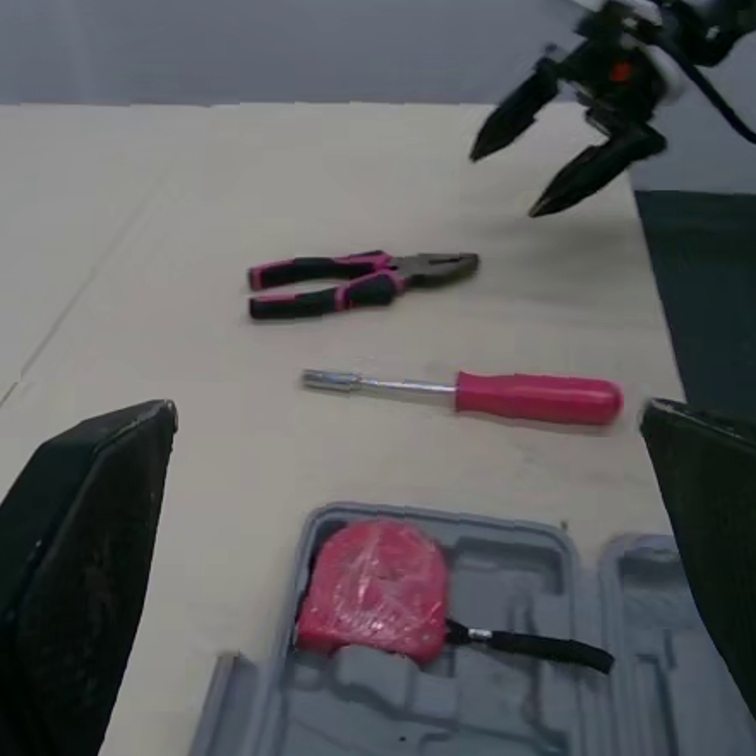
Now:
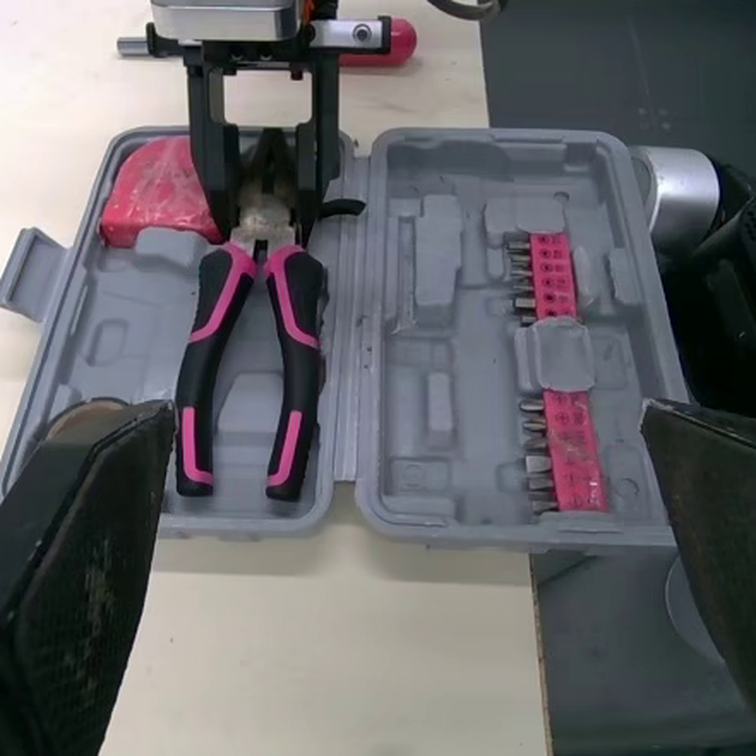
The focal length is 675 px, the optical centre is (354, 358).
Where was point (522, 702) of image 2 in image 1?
out of view
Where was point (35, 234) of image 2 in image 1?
[235, 660]
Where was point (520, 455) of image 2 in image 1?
out of view
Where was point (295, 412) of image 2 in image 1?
out of view
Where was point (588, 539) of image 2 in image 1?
out of view
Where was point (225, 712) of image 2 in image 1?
out of view
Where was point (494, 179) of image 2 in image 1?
hidden
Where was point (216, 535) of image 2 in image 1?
out of view
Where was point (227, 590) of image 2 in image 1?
out of view
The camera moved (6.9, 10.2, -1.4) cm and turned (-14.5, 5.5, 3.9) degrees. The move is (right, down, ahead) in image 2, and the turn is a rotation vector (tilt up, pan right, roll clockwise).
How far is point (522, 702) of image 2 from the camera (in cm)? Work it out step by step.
In image 1: out of view, so can't triangulate
Estimated depth ≈ 21.1 cm
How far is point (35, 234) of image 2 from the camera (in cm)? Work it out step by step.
In image 1: (235, 660)
Lens distortion: small
Corrected for the turn = (235, 660) rotated by (14.5, -5.5, -3.9) degrees = (193, 485)
Parallax in y = 485 - 234 = 251 px
Pixels from centre = 485 - 358 = 127 px
Depth = (focal length * move down - pixels from centre * move ahead) / parallax = (675 * 10.2 - 127 * (-1.4)) / 251 = (6885 - (-177.8)) / 251 = 7062.8 / 251 = 28.1 cm
